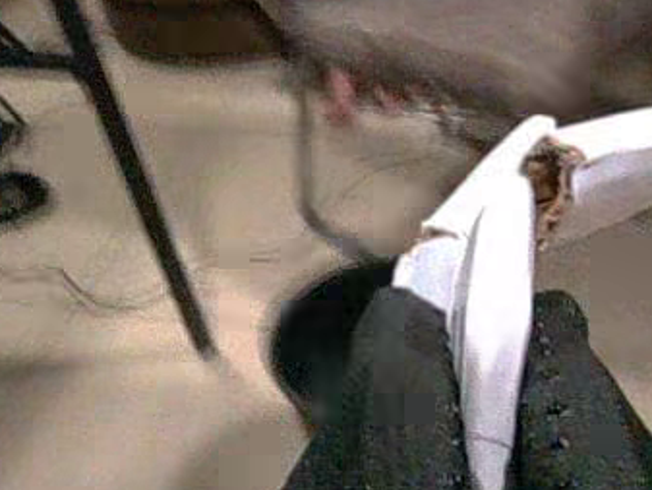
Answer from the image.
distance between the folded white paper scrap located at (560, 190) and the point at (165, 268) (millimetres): 971
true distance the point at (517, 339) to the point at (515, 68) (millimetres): 810
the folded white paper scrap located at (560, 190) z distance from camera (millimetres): 92
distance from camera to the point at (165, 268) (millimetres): 1035
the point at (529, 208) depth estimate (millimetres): 85
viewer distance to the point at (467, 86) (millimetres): 870
